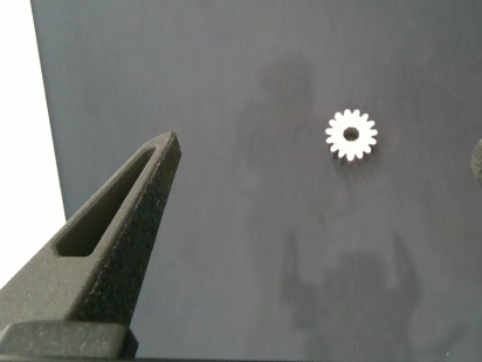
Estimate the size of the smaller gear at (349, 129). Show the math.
Real size: about 5.1 cm
Endpoints: (344, 110), (358, 158)
Apparent size = sqrt((358 - 344)^2 + (158 - 110)^2) = 50 px
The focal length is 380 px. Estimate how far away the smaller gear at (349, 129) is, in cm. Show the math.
Distance from the camera = focal length * real size / apparent size = 380 * 5.1 / 50 = 38.8 cm
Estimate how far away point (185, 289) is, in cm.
40.1
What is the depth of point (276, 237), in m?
0.398
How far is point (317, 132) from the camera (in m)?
0.415
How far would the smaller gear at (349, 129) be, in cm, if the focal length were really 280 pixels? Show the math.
Distance from the camera = focal length * real size / apparent size = 280 * 5.1 / 50 = 28.6 cm
